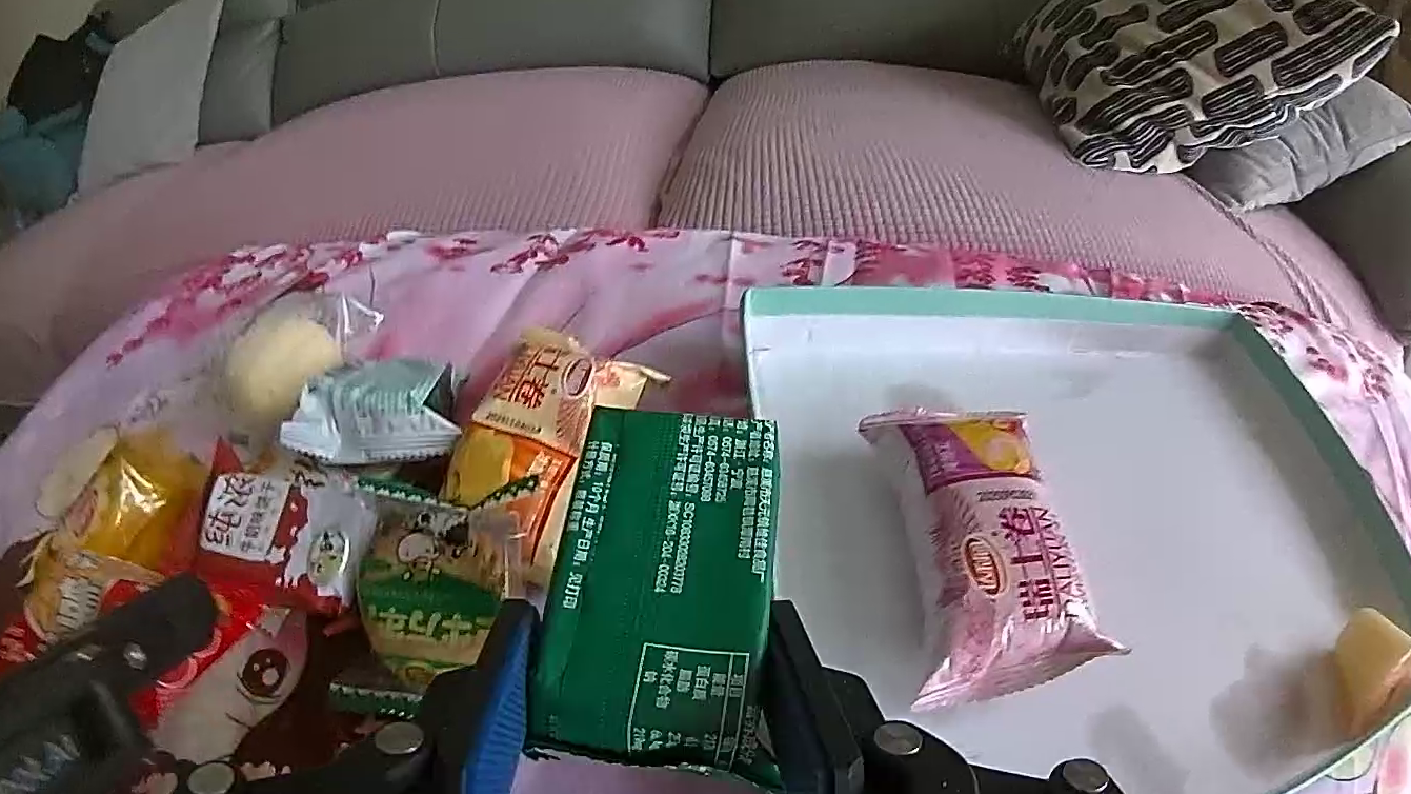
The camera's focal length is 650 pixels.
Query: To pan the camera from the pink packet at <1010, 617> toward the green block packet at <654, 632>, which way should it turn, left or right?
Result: left
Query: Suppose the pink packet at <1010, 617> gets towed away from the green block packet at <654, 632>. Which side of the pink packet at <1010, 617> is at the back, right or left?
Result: left
